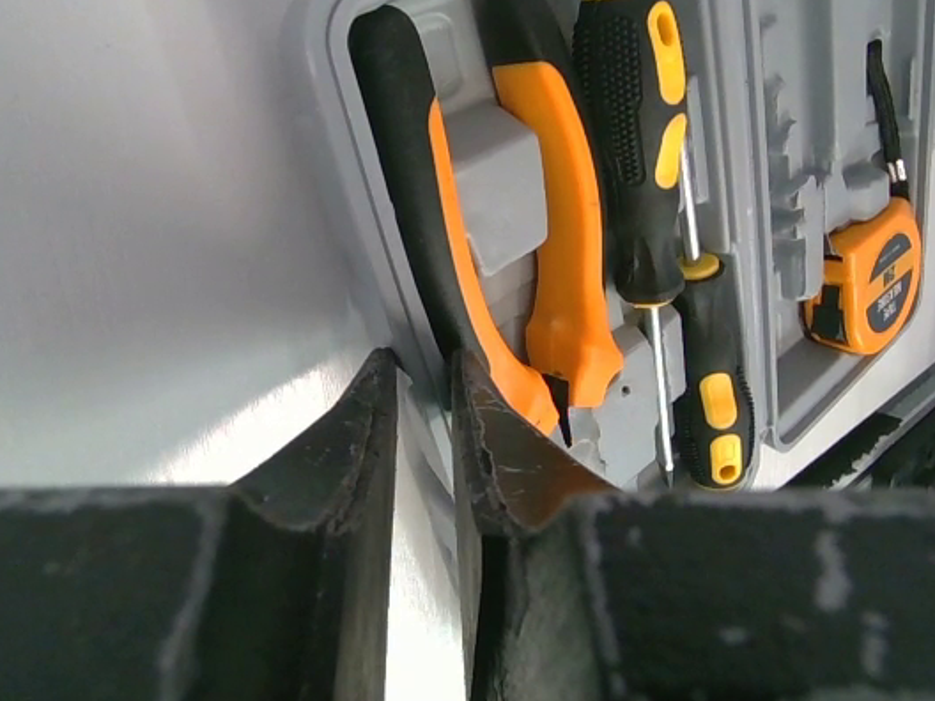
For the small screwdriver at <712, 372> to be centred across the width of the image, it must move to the left.
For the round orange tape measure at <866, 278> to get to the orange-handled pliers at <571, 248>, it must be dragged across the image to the left.
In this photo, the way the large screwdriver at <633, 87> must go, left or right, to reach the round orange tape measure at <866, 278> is right.
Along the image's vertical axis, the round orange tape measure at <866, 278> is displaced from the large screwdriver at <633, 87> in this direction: down.
